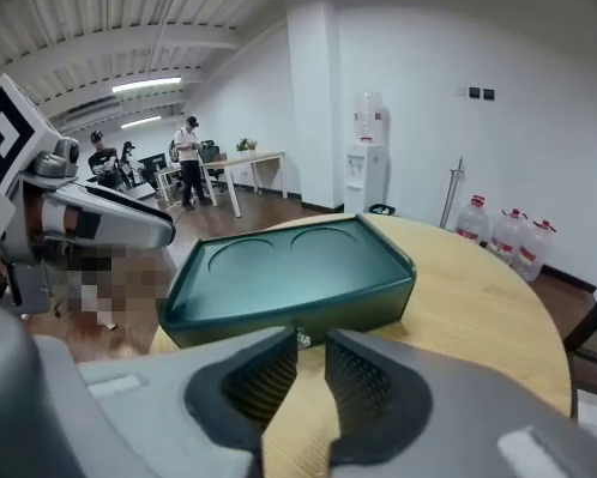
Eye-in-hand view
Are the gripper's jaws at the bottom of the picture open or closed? Open
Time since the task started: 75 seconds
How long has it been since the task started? 75 seconds
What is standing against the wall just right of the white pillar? A water dispenser
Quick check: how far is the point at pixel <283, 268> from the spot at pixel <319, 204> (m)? 1.983 m
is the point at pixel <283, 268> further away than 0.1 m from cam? yes
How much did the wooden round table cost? I can't tell the table's price from the photo.
